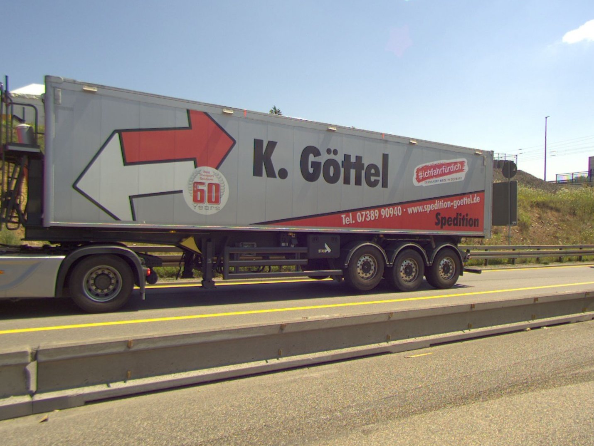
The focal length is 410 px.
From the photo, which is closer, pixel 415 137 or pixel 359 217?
pixel 359 217

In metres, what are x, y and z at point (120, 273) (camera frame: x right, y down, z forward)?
(-3.13, 0.86, 7.36)

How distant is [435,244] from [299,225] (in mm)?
4325

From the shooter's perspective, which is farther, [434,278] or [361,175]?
[434,278]

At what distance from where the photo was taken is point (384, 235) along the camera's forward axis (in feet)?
33.5

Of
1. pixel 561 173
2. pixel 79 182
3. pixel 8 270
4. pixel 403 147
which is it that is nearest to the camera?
pixel 8 270

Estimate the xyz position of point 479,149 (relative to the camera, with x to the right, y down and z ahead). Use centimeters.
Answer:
(505, -195, 1118)

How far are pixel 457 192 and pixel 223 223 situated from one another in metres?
6.46

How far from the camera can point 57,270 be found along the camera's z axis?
6.70 metres

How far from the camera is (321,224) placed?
8.94 metres

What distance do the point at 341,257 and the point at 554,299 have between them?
5248 millimetres

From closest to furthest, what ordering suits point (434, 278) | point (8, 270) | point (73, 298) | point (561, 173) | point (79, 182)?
point (8, 270), point (73, 298), point (79, 182), point (434, 278), point (561, 173)

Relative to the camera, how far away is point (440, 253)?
10.6 m

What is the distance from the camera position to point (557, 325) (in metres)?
6.36

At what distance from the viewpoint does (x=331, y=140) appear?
8979 mm

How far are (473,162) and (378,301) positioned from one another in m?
5.41

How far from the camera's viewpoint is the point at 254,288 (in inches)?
379

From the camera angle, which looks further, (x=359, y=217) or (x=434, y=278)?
(x=434, y=278)

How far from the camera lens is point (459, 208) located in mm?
10903

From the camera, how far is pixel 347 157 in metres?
9.14

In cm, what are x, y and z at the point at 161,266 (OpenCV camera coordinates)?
(-252, 77, 768)

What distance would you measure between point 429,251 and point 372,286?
1762 millimetres

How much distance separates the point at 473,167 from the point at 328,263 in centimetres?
472
